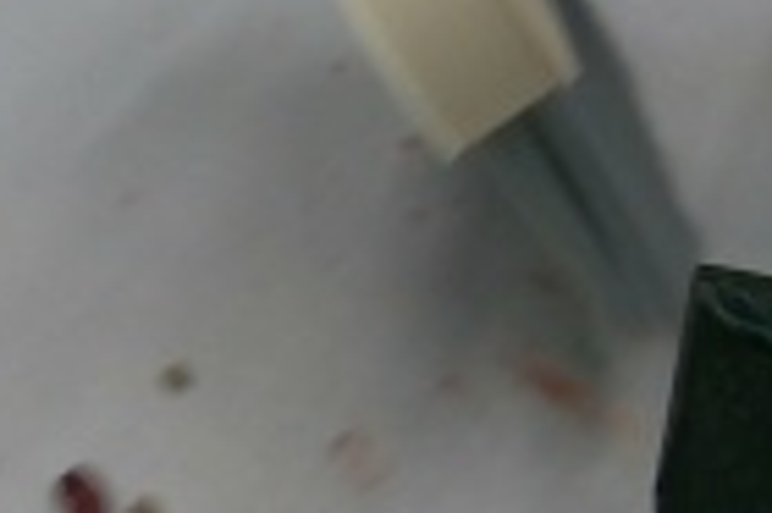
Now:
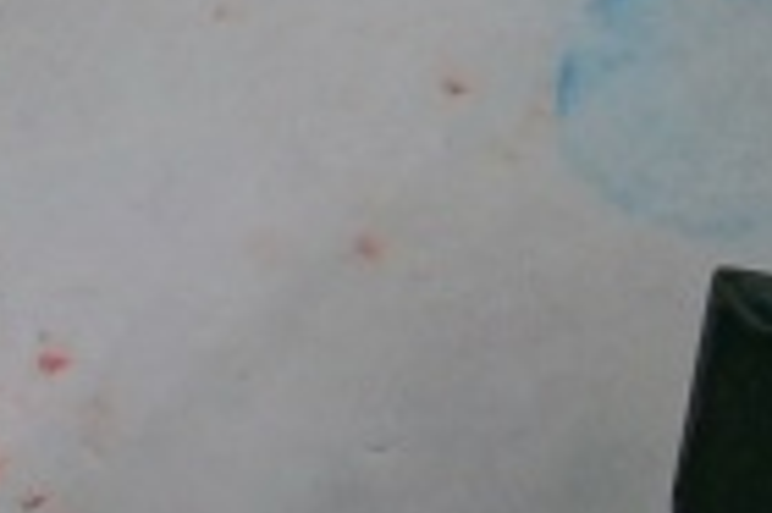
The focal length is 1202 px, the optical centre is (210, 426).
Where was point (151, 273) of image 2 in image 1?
out of view
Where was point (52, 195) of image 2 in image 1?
out of view
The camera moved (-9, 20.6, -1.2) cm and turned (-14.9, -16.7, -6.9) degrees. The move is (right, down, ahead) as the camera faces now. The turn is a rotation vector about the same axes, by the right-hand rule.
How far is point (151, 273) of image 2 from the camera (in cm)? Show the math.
Same point in image 1: out of view, so can't triangulate
Depth by eye ≈ 16.9 cm
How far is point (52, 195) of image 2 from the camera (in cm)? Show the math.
Same point in image 1: out of view, so can't triangulate
Depth by eye ≈ 18.0 cm
